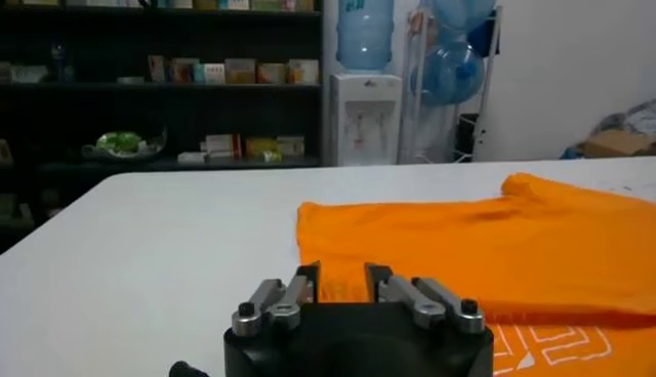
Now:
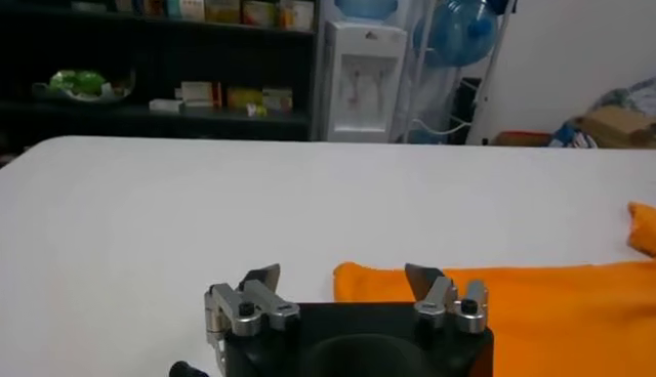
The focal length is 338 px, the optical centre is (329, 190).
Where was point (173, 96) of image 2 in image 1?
[199, 149]
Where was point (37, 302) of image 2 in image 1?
[120, 268]
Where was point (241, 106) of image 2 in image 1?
[258, 153]
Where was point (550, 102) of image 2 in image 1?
[550, 131]
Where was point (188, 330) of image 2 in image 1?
[217, 280]
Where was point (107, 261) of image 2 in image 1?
[161, 246]
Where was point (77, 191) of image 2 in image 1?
[136, 207]
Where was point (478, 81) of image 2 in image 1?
[475, 116]
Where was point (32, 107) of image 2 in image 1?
[80, 165]
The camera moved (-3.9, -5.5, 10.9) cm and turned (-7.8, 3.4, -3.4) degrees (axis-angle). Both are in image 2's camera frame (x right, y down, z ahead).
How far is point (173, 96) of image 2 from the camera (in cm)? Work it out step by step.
In image 1: (199, 149)
Lens distortion: small
Without the rotation = (199, 149) rotated by (7.8, -3.4, 3.4) degrees = (176, 91)
Parallax in y = 91 - 96 = -5 px, too small to triangulate
Depth ≈ 164.7 cm
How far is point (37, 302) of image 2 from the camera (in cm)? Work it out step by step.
In image 1: (120, 268)
Lens distortion: small
Without the rotation = (120, 268) rotated by (7.8, -3.4, 3.4) degrees = (93, 210)
Parallax in y = 210 - 302 = -92 px
Pixels from centre = 210 - 190 = 20 px
Depth = (focal length · move down - pixels from centre · move ahead) / parallax = (338 · (-5.5) - 20 · 10.9) / (-92) = (-1859 - 218) / (-92) = -2077 / (-92) = 22.6 cm
